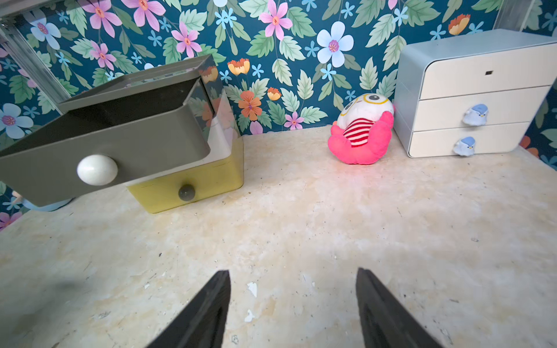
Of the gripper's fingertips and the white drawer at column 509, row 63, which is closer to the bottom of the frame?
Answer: The gripper's fingertips.
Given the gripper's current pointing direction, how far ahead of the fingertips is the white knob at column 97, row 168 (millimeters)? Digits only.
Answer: 107
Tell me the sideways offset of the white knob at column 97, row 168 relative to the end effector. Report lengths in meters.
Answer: 0.188 left
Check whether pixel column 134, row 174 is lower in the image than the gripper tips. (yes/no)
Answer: No.
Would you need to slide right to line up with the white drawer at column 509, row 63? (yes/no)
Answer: Yes.
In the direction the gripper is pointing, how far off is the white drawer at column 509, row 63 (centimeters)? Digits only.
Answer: 24.5
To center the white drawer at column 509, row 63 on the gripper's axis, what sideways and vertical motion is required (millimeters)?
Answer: 308 right / 91 up
